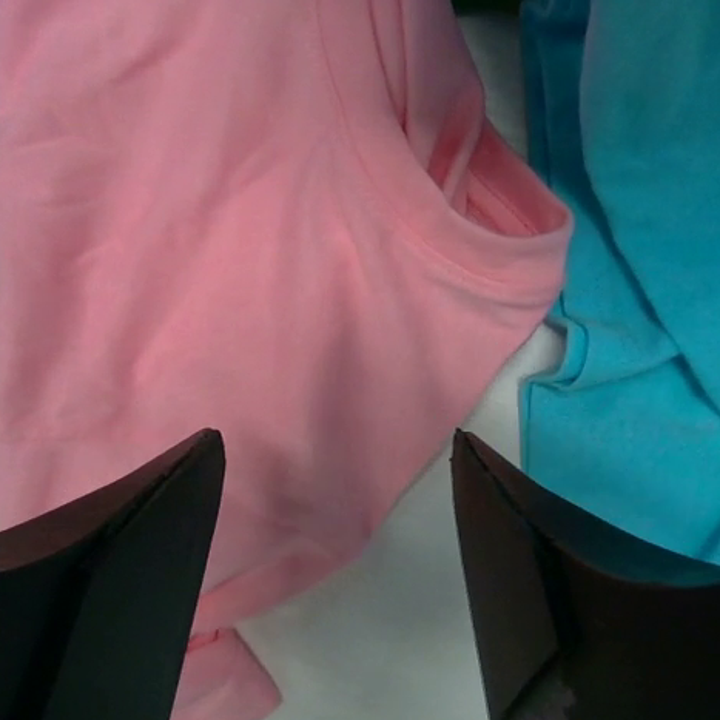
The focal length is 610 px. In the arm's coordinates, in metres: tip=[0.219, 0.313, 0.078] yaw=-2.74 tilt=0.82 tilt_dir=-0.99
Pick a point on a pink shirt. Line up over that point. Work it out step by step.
Pink shirt: pixel (165, 219)
Spot straight below the gripper: (379, 411)
Error right in the image ≈ -0.068 m
Error up in the image ≈ 0.063 m
Image right, in the arm's axes = (cos(yaw), sin(yaw)) = (cos(-2.74), sin(-2.74)) = (-0.920, -0.391)
Image up, in the arm's axes = (-sin(yaw), cos(yaw)) = (0.391, -0.920)
Move = error right × image right + error up × image up = -0.068 × (-0.920, -0.391) + 0.063 × (0.391, -0.920) = (0.087, -0.031) m
Goal = tip + move = (0.219, 0.313) + (0.087, -0.031) = (0.306, 0.282) m
Distance to move = √(0.087² + (-0.031)²) = 0.092 m
Lined up before moving (within 0.02 m)? 0.092 ≥ 0.02, so no
